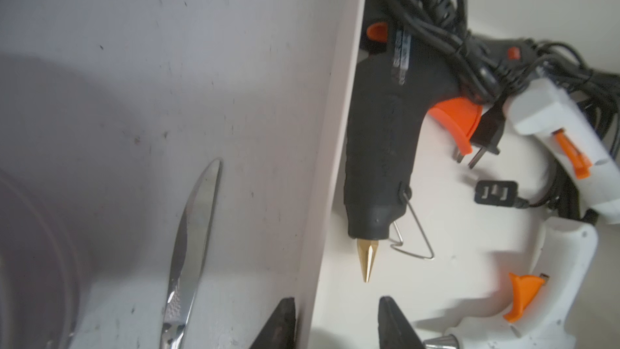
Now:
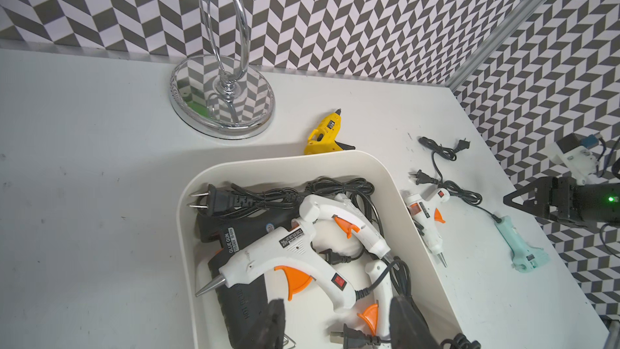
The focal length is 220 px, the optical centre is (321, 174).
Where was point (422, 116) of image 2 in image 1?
hidden
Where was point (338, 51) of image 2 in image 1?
hidden
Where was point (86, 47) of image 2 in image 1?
out of view
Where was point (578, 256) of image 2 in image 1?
out of view
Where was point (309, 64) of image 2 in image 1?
hidden
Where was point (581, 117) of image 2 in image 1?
out of view
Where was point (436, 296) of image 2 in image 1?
hidden
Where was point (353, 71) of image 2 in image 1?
hidden
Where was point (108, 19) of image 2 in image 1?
out of view
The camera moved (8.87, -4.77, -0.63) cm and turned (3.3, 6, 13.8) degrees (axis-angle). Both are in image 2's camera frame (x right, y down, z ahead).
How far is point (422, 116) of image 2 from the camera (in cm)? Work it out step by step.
Same point in image 1: hidden, so can't triangulate
Estimated depth ≈ 60.4 cm
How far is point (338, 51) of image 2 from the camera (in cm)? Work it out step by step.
Same point in image 1: hidden, so can't triangulate
Estimated depth ≈ 49.9 cm
